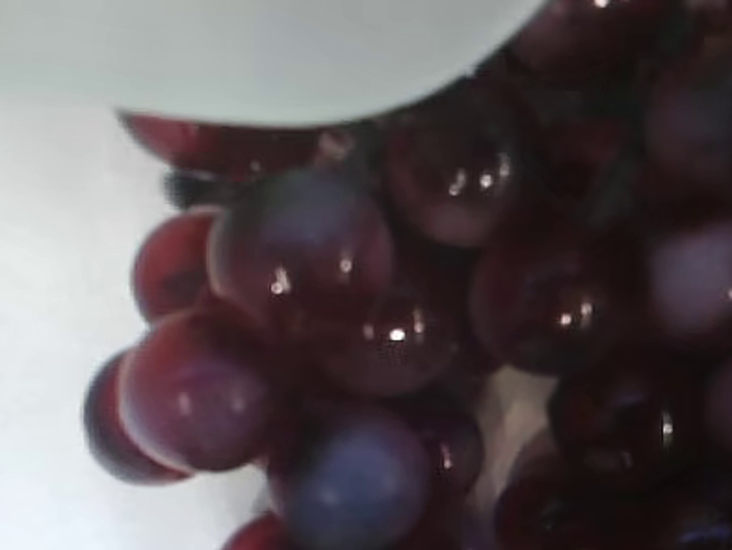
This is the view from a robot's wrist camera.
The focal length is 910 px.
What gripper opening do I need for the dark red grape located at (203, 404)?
Roughly 17 mm
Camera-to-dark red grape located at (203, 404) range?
Roughly 93 mm
